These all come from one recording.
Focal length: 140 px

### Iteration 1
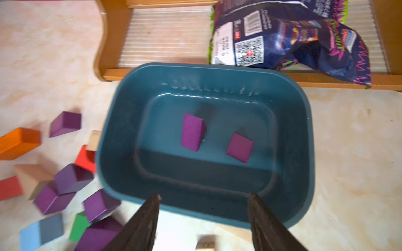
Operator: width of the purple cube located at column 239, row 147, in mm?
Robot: 30

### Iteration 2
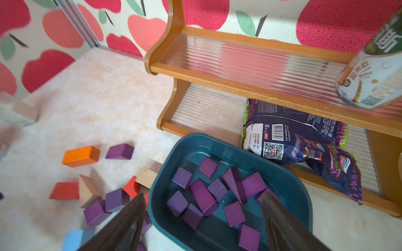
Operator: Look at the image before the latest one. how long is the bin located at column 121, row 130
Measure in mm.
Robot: 245
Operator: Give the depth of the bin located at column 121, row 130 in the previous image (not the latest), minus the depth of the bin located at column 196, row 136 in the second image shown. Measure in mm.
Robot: -83
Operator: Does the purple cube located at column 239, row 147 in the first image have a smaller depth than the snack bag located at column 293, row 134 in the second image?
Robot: yep
